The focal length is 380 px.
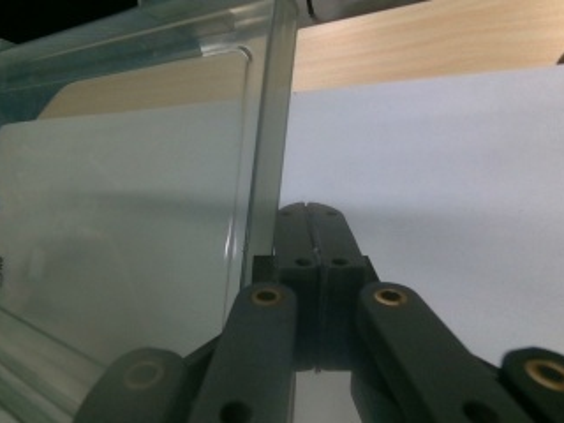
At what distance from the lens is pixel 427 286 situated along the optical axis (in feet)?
0.449

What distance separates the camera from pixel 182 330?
141 mm

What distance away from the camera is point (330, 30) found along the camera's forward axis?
0.295 metres

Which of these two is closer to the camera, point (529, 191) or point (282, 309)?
point (282, 309)

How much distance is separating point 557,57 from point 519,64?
1.6cm

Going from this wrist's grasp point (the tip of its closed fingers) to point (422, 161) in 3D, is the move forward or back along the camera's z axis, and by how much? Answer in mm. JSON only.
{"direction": "forward", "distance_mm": 54}

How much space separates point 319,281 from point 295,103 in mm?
165

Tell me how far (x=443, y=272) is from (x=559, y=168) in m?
0.057

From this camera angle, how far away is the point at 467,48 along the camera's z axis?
0.223m

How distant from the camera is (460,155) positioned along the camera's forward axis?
16.0 cm

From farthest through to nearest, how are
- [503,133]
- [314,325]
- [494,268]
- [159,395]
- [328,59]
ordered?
[328,59] > [503,133] > [494,268] > [314,325] > [159,395]

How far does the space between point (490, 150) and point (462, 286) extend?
0.060 metres

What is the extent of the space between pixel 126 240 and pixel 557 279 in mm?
160

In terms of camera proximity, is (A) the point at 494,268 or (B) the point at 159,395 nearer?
(B) the point at 159,395

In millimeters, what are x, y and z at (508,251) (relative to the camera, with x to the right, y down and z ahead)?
(77, 13, 132)

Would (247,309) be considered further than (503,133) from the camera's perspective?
No

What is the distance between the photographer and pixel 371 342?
64 mm

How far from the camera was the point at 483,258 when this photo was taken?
0.134m

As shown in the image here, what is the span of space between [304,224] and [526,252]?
0.084 meters

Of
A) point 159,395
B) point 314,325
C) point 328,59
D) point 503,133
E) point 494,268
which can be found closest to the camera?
point 159,395

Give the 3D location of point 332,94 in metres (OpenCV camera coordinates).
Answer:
(0.028, -0.066, 0.217)

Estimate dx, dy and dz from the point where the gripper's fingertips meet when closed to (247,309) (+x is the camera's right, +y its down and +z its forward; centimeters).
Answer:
(-1.1, 1.1, -4.6)

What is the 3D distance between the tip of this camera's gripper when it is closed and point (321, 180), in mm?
76

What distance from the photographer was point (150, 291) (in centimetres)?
15.5

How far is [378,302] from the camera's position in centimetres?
6.9

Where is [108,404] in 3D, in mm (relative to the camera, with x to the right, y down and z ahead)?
(-22, 25, 48)

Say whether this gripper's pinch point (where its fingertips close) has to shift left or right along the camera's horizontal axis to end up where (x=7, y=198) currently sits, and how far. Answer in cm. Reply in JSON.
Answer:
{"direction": "left", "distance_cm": 15.0}
